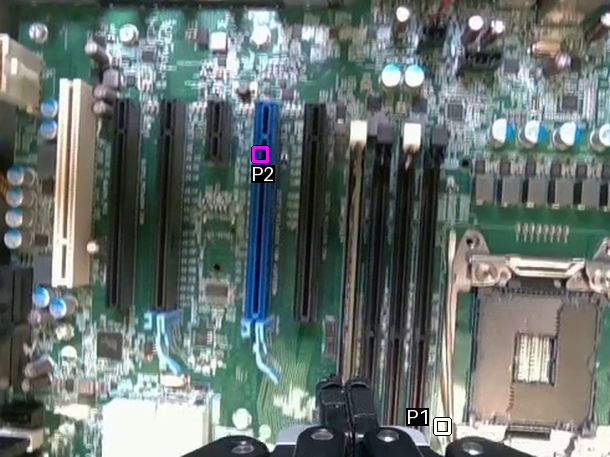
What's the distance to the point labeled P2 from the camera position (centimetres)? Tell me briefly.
Around 20.3 centimetres.
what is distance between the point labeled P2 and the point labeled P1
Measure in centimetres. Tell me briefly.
Somewhere around 13.6 centimetres.
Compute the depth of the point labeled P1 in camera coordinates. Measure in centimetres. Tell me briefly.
It's about 19.9 centimetres away.
